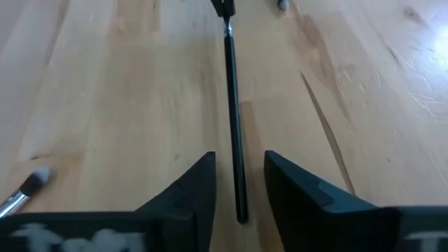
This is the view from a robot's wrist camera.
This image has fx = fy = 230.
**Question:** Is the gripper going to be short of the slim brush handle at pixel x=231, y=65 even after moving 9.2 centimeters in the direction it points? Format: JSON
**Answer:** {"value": false}

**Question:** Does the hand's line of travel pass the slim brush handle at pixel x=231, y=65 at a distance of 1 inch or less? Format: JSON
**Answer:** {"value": false}

